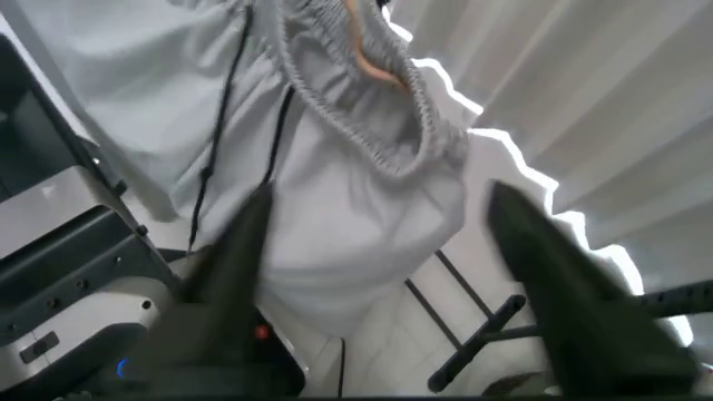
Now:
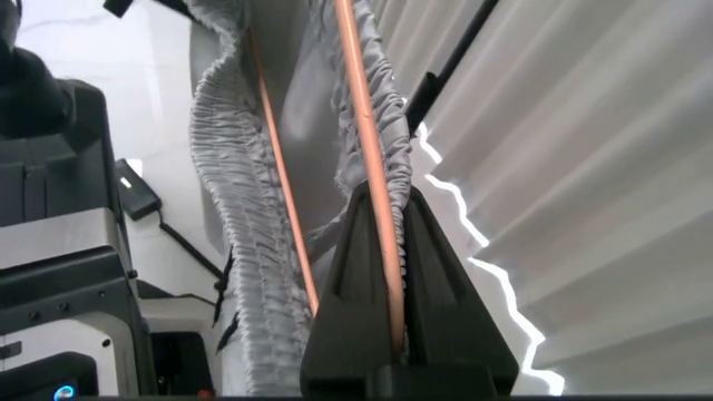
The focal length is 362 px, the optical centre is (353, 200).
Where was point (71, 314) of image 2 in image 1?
[94, 289]
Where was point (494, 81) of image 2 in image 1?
out of view
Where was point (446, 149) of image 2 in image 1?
[414, 23]
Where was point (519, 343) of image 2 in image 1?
[536, 195]
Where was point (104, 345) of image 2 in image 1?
[145, 308]
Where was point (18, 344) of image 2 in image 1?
[51, 335]
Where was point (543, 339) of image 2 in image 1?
[557, 184]
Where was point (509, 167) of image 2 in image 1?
[488, 19]
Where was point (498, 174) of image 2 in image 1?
[477, 31]
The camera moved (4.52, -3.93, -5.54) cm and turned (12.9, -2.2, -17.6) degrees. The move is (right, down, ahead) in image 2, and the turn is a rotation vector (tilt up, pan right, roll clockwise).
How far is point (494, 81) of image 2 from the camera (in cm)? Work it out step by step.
In image 1: out of view, so can't triangulate
Estimated depth ≈ 132.2 cm
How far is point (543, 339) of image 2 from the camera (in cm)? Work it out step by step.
In image 1: (557, 184)
Lens distortion: small
Corrected for the turn = (557, 184) rotated by (-12.9, 2.2, 17.6) degrees = (565, 335)
Parallax in x = 565 - 543 = 22 px
Pixels from centre = 565 - 353 = 212 px
Depth = (focal length * move right - pixels from centre * move ahead) / parallax = (362 * 4.52 - 212 * (-5.54)) / 22 = (1636.24 - (-1174.48)) / 22 = 2810.72 / 22 = 127.8 cm
